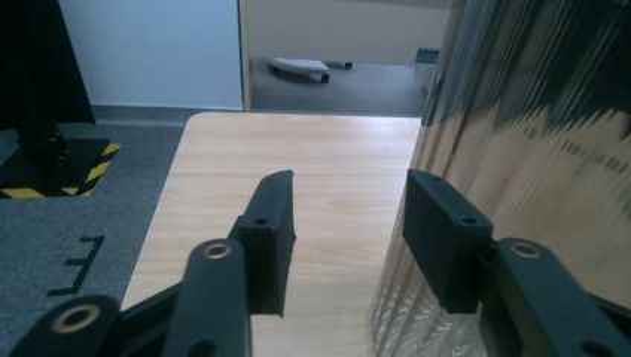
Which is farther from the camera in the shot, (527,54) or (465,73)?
(465,73)

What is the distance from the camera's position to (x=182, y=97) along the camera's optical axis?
4.747 ft

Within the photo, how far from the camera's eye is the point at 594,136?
0.09 metres

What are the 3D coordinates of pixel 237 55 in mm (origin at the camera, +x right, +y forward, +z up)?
(-333, 1363, 520)

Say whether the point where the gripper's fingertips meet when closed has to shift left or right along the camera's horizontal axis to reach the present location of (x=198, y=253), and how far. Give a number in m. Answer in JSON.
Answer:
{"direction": "left", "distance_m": 0.034}

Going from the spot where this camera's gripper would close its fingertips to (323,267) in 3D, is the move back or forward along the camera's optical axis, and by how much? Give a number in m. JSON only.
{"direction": "forward", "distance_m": 0.148}

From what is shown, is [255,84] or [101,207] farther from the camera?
[255,84]

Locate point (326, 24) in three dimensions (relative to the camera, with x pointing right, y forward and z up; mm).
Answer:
(45, 1348, 646)

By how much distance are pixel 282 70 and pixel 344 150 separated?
1822mm

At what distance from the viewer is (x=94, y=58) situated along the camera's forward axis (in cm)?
129.8

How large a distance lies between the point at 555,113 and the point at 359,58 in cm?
146.6

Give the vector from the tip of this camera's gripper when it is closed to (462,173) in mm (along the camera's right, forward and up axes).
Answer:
(41, -3, 9)

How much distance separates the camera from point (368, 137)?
43.1 cm

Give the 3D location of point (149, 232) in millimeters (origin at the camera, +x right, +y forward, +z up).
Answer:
(-140, 271, -46)

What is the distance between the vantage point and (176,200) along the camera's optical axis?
1.003 feet

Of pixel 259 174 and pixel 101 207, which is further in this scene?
pixel 101 207

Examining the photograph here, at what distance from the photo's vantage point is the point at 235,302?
55mm

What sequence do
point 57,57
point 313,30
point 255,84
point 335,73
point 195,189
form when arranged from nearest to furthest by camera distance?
point 195,189, point 57,57, point 313,30, point 255,84, point 335,73

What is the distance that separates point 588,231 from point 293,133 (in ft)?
1.16

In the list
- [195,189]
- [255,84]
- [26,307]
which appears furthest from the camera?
[255,84]

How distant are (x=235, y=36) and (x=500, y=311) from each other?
143.4 cm

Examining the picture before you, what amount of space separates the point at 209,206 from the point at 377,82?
1966mm

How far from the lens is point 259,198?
8.8cm

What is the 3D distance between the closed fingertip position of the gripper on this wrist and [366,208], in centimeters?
21.4

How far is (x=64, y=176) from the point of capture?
114.5cm

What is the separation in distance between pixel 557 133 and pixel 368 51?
1466 millimetres

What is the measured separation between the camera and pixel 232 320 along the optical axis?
2.04 inches
